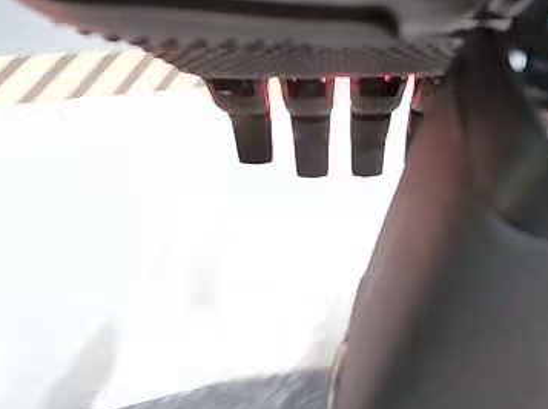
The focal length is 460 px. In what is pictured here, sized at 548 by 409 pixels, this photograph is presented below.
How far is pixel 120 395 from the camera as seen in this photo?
601mm

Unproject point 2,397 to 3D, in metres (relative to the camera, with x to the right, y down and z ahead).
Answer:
(-0.300, 0.216, 0.576)

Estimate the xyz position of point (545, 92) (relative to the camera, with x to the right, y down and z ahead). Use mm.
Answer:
(35, -14, 54)

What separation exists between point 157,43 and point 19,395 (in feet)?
2.030

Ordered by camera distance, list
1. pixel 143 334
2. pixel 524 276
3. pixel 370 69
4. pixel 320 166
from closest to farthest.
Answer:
pixel 524 276
pixel 370 69
pixel 320 166
pixel 143 334

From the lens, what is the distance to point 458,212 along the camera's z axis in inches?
2.44

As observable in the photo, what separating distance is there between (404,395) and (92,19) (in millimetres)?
84

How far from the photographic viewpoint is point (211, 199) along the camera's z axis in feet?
2.298

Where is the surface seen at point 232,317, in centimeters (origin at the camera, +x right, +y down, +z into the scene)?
(-5.5, 15.8, 66.0)

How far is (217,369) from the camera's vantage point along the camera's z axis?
25.01 inches

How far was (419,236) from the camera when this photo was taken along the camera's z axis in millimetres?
72

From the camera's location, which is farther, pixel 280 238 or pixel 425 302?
pixel 280 238

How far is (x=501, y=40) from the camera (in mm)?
56

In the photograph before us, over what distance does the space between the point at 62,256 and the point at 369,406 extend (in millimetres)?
603

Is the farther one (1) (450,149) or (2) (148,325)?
(2) (148,325)

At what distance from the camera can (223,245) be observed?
0.685 m

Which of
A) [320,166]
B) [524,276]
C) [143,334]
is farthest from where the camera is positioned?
[143,334]

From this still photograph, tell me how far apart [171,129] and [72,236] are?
20.1cm

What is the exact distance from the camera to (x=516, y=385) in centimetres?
7.5

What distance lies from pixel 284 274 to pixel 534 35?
655 millimetres

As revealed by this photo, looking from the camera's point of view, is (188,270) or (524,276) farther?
(188,270)

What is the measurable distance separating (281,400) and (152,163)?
37.4 cm

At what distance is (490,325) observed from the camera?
0.067 meters
